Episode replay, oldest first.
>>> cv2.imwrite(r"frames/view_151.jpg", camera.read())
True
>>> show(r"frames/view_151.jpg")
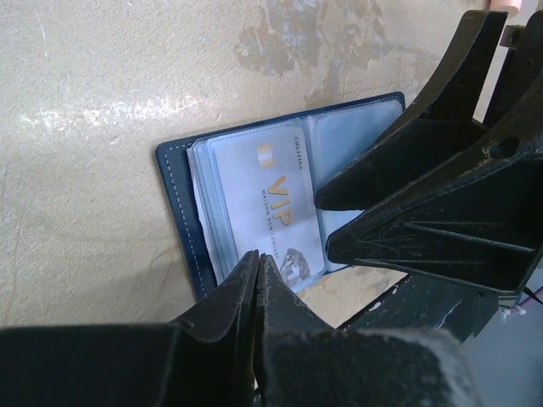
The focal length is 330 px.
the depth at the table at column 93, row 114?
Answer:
0.130 meters.
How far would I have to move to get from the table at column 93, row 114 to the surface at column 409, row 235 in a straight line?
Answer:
0.138 meters.
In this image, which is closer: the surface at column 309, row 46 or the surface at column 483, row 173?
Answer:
The surface at column 483, row 173.
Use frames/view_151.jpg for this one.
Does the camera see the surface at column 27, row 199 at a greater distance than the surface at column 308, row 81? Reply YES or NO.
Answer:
NO.
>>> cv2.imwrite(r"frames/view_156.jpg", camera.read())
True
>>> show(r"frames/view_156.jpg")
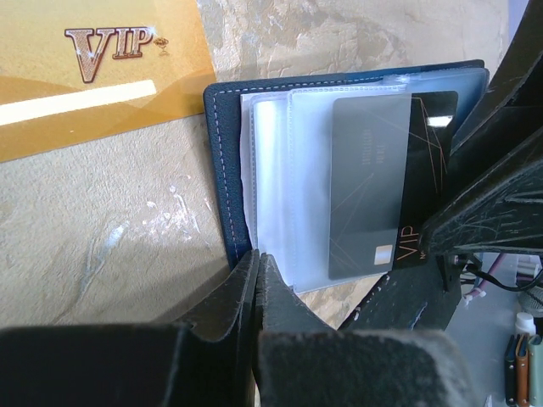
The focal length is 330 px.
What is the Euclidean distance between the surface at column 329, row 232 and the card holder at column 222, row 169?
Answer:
0.055 meters.
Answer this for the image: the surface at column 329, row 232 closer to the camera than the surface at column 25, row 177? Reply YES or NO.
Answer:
NO.
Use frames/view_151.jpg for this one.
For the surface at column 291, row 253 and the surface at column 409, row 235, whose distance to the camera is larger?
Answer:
The surface at column 291, row 253.
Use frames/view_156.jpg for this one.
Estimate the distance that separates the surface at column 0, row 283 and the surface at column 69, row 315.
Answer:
0.021 meters.
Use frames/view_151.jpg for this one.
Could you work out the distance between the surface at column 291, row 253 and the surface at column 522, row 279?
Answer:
0.105 meters.
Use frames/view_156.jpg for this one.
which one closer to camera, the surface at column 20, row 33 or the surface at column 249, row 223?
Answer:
The surface at column 20, row 33.
